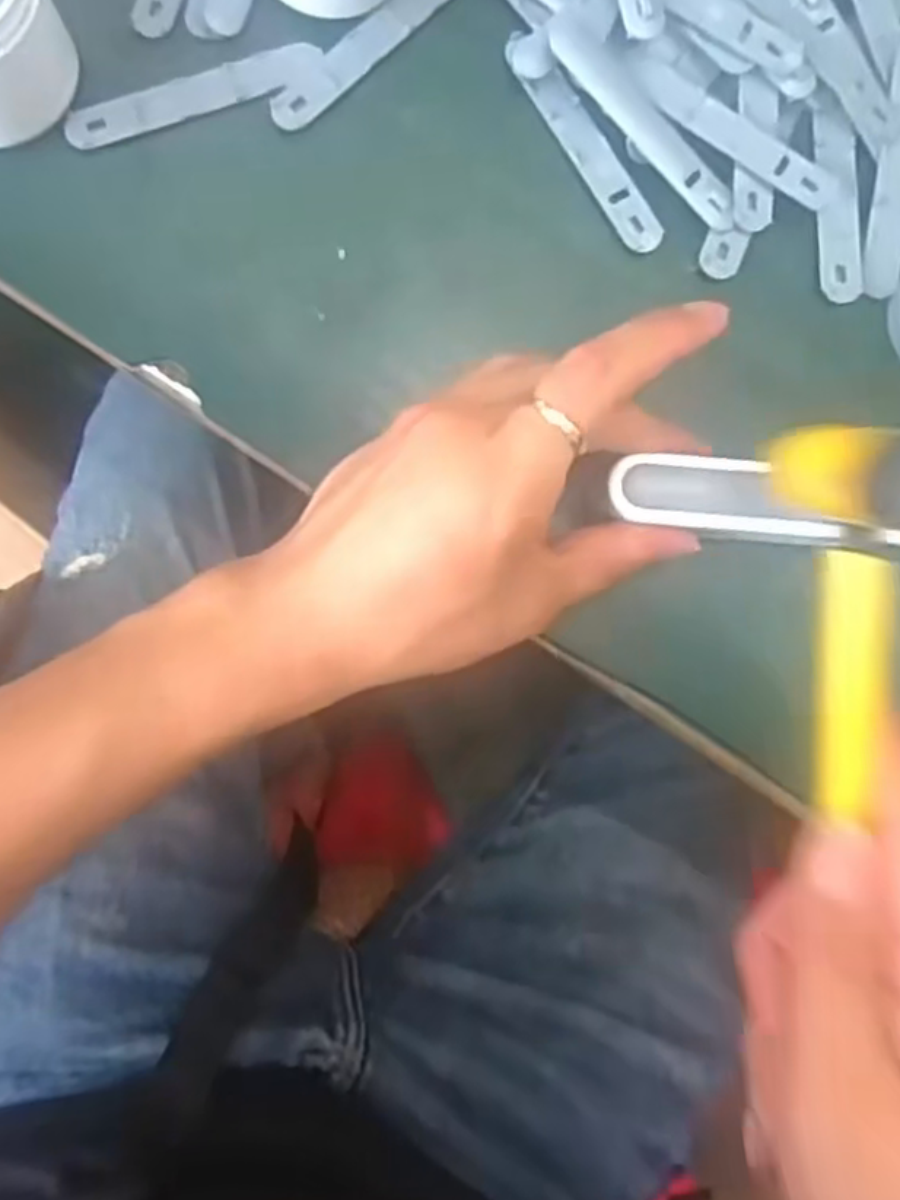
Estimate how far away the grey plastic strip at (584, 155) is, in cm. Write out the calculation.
Edges: (516, 34), (651, 252)
True size ≈ 9.4 cm
Apparent size = √((651 − 516)² + (252 − 34)²) = 256 px
Focal length ≈ 990 px
Depth = focal length × true size ÷ apparent size = 990 × 9.4 ÷ 256 = 36.4 cm
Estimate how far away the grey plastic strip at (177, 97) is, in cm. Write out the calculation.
Edges: (65, 137), (322, 55)
True size ≈ 9.8 cm
Apparent size = √((322 − 65)² + (137 − 55)²) = 270 px
Depth = focal length × true size ÷ apparent size = 990 × 9.8 ÷ 270 = 35.9 cm
